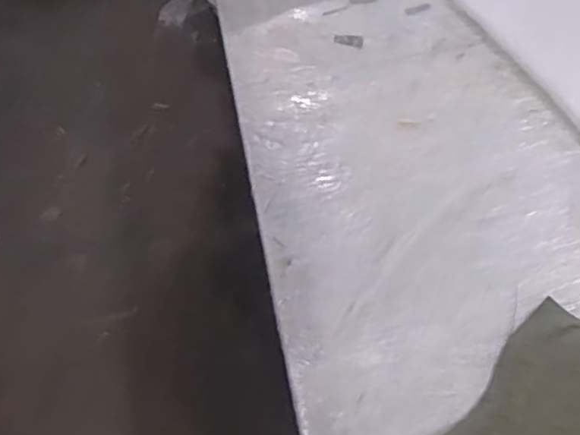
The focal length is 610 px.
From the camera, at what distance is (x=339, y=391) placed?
0.779 meters

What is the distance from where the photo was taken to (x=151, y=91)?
71.89 inches

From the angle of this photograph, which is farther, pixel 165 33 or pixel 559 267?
pixel 165 33

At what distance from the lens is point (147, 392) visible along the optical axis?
5.112 ft

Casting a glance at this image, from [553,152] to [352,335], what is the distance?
423mm

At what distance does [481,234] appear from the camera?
0.848 m

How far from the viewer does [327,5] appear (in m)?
1.091

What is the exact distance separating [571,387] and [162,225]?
4.039ft

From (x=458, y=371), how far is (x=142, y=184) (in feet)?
3.806

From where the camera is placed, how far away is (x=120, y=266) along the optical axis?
1.659 metres

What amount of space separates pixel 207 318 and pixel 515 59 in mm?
1011

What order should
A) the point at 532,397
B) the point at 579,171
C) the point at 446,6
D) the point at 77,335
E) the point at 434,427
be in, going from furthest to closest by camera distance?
the point at 77,335
the point at 446,6
the point at 579,171
the point at 434,427
the point at 532,397

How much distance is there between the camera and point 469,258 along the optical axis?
832mm

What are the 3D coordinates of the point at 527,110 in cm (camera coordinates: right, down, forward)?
(38.7, -17.5, 93.1)

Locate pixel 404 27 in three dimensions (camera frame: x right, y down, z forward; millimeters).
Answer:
(206, -342, 1053)

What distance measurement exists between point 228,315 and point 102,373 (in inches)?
12.10

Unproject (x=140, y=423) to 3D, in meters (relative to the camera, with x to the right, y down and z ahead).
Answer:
(-0.327, 0.470, 1.535)

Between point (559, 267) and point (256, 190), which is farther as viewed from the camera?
point (256, 190)

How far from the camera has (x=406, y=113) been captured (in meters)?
0.958

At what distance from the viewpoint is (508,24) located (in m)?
1.033

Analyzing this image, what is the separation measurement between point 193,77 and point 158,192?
353mm

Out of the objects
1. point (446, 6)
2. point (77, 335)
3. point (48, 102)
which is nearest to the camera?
point (446, 6)

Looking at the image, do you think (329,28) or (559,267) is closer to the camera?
(559,267)
